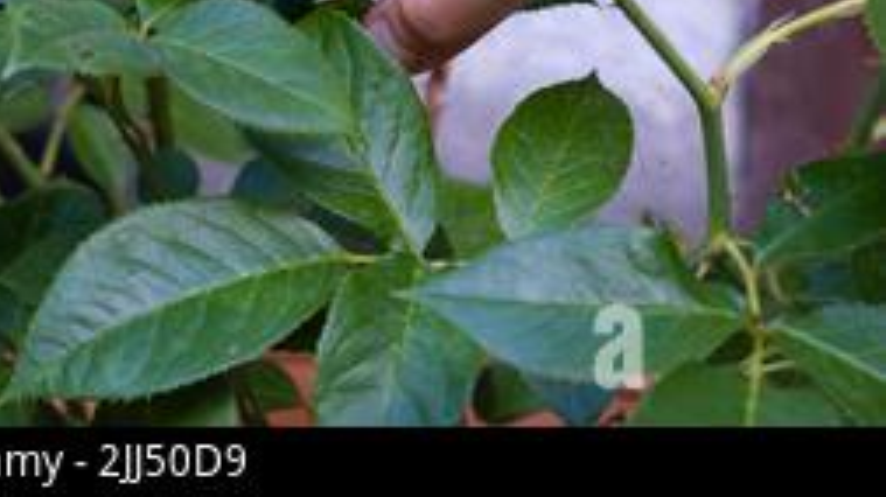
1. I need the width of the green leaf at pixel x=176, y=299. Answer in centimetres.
About 3.4 centimetres.
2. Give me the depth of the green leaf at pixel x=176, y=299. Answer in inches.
30.1 inches or so.
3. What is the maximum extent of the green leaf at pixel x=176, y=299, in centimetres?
I'd guess 6.5 centimetres.
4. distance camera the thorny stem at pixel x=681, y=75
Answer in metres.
Approximately 0.764 metres.
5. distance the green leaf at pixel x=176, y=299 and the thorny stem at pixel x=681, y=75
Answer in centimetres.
About 10.7 centimetres.
